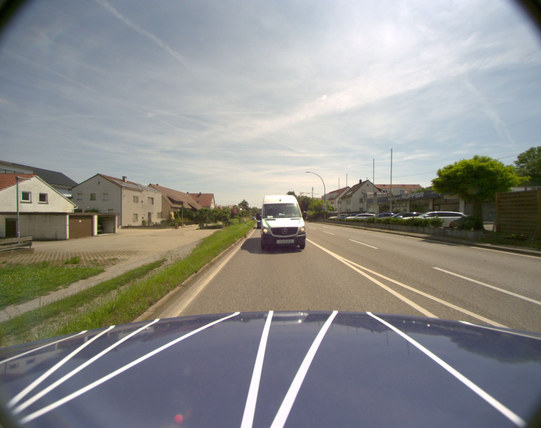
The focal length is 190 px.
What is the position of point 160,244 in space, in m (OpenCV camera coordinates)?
(-8.25, 2.13, 14.15)

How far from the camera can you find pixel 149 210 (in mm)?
39782

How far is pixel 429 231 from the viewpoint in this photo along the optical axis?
39.5 ft

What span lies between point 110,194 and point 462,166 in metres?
44.1

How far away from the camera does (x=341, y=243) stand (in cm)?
1040

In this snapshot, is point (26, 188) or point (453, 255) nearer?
point (453, 255)

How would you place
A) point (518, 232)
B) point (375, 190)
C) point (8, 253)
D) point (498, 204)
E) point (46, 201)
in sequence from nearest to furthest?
1. point (518, 232)
2. point (498, 204)
3. point (8, 253)
4. point (46, 201)
5. point (375, 190)

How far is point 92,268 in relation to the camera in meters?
7.77

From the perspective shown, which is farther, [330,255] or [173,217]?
[173,217]

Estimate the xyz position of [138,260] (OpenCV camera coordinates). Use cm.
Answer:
(-649, 216, 929)

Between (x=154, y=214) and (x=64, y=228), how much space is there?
25267 mm

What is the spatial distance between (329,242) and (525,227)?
7528 millimetres

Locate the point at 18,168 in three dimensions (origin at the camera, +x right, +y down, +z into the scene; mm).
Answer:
(-36795, -6822, 27597)

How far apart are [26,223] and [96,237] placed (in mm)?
5047

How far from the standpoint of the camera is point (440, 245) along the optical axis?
9310 millimetres

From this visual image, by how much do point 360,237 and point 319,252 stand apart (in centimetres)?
594

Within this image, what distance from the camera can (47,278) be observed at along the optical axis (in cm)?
614

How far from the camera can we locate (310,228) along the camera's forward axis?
21.4 m

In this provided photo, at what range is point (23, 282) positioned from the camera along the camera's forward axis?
5.70m

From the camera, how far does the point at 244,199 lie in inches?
3022

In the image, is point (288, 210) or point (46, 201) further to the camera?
point (46, 201)

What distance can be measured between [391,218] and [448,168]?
738 centimetres

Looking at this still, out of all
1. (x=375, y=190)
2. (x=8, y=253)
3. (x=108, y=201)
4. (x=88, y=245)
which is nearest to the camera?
(x=8, y=253)
